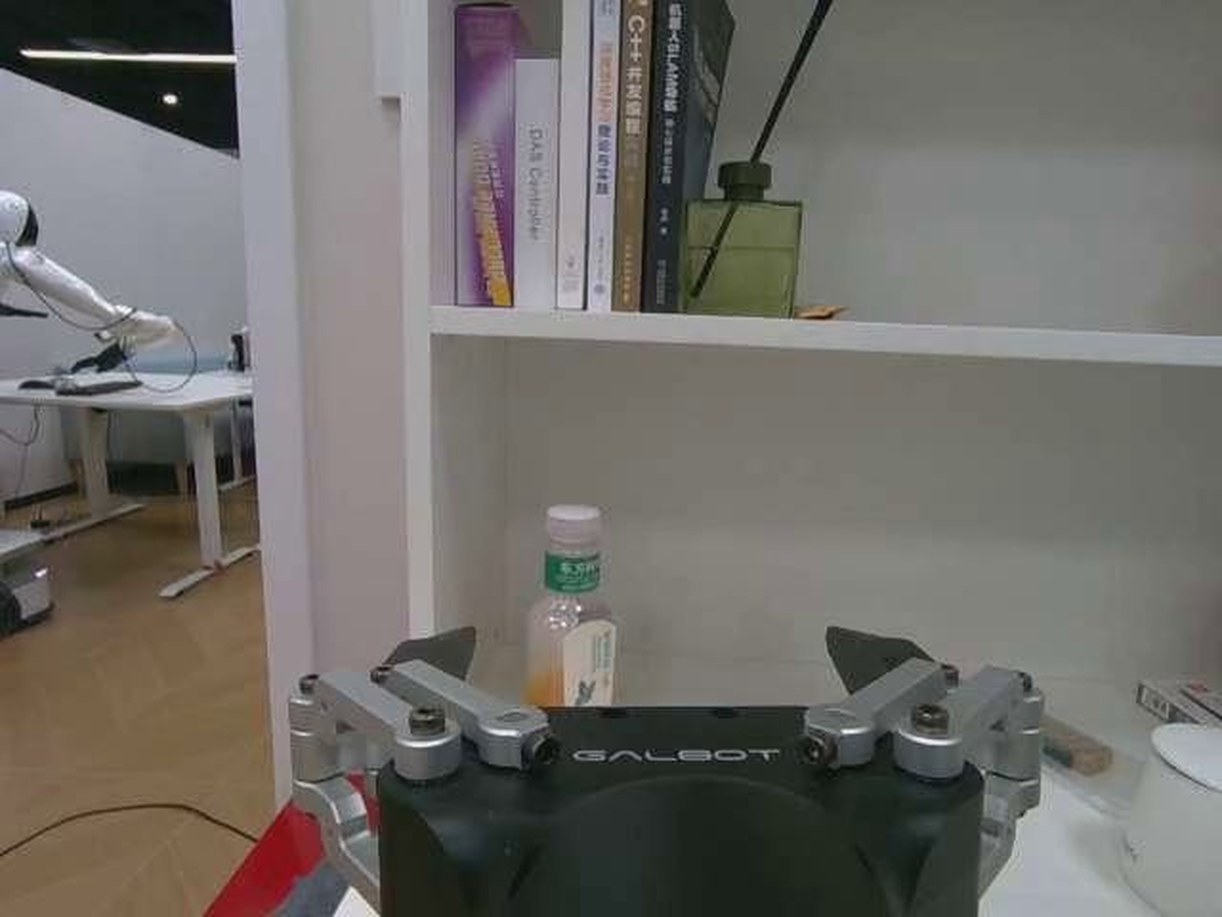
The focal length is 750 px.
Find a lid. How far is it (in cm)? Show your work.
Location: (569, 524)
Edge pixels: (547, 524), (600, 524)
Size in the image = 600 − 547 = 53 px
True size ≈ 3.8 cm
Depth = focal length × true size / size in the image = 750 × 3.8 / 53 = 53.8 cm
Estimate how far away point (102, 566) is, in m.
3.11
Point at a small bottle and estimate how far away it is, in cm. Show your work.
Location: (569, 629)
Edge pixels: (535, 605), (606, 607)
Size in the image = √((606 − 535)² + (607 − 605)²) = 71 px
True size ≈ 5.2 cm
Depth = focal length × true size / size in the image = 750 × 5.2 / 71 = 54.9 cm
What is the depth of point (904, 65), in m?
0.66
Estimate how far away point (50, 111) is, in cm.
389.3
